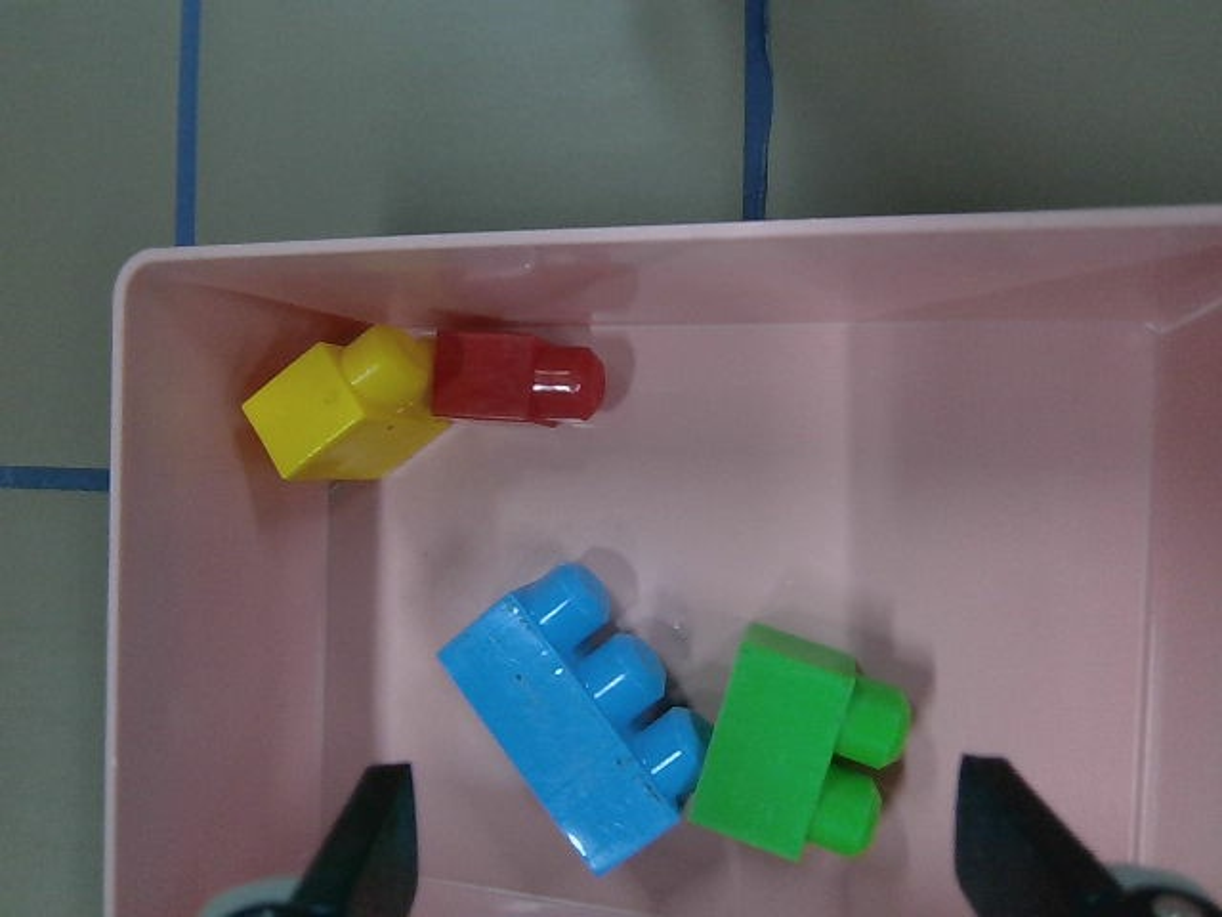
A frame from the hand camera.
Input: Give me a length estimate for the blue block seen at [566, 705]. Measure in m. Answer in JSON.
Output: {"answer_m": 0.10}
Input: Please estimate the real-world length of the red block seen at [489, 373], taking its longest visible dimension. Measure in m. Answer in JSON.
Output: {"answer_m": 0.06}
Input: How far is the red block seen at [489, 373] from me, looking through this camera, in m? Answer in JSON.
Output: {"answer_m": 0.31}
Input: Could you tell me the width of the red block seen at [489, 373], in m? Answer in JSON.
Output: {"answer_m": 0.03}
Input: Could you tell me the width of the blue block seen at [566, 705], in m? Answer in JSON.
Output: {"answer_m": 0.06}
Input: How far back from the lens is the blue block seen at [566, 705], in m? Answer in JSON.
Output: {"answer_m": 0.30}
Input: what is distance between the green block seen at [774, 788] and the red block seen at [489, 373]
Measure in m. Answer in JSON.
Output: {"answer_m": 0.17}
